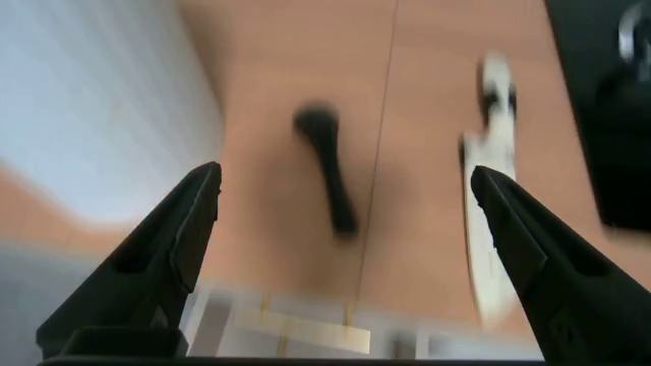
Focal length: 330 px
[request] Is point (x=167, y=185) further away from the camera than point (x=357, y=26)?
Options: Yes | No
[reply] No
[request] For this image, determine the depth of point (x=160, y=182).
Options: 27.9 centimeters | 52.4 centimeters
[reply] 27.9 centimeters
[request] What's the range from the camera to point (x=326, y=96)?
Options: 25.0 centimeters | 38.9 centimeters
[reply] 38.9 centimeters
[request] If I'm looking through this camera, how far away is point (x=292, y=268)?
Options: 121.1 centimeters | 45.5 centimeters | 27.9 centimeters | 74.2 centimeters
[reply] 27.9 centimeters
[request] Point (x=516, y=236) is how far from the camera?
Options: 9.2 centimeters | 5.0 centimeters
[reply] 9.2 centimeters
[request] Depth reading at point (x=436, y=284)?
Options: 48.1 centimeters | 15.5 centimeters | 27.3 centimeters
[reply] 27.3 centimeters
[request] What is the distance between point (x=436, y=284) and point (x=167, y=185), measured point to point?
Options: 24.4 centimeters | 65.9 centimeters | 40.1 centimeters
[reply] 24.4 centimeters
